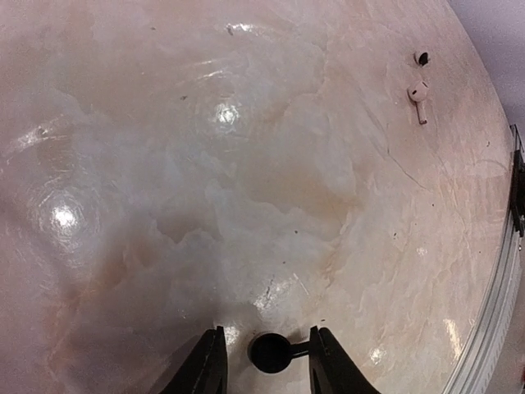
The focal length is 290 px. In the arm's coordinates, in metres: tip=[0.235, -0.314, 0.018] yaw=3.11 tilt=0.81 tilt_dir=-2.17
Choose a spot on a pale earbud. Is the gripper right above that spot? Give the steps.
Pale earbud: at (418, 92)
Spot straight below the gripper: (251, 334)
Gap right in the picture ≈ 0.136 m
Gap up in the picture ≈ 0.144 m
Picture right, in the arm's axes = (cos(yaw), sin(yaw)) = (cos(3.11), sin(3.11)) = (-1.000, 0.032)
Picture up, in the arm's axes = (-sin(yaw), cos(yaw)) = (-0.032, -1.000)
Move = gap right × picture right + gap up × picture up = 0.136 × (-1.000, 0.032) + 0.144 × (-0.032, -1.000) = (-0.141, -0.140) m
Target = tip + move = (0.235, -0.314) + (-0.141, -0.140) = (0.094, -0.454) m
Length of the move = √((-0.141)² + (-0.140)²) = 0.199 m
Lined up (within 0.02 m)? 0.199 ≥ 0.02, so no
